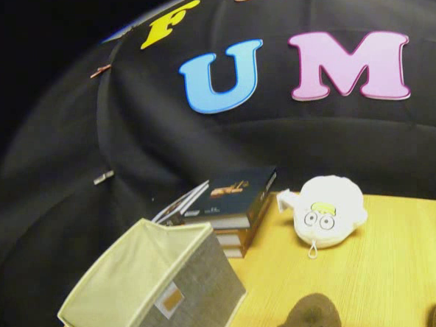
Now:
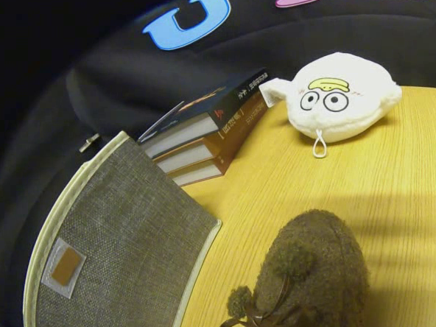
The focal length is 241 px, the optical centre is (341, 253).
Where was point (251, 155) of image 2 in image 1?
[263, 247]
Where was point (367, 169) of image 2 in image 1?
[341, 267]
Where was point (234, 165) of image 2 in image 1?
[251, 252]
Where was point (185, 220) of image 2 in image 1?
[232, 287]
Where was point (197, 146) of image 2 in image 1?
[231, 234]
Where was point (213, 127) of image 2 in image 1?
[247, 224]
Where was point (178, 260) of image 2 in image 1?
[223, 311]
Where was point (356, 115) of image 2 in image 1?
[337, 233]
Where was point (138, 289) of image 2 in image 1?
[202, 324]
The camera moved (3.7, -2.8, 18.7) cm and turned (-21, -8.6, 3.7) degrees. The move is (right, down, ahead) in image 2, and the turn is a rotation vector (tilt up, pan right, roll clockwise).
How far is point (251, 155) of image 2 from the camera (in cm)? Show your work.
Same point in image 1: (263, 247)
Lens distortion: too large to triangulate
Depth ≈ 35.3 cm
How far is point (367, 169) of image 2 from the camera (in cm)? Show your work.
Same point in image 1: (341, 267)
Lens distortion: too large to triangulate
Depth ≈ 27.5 cm
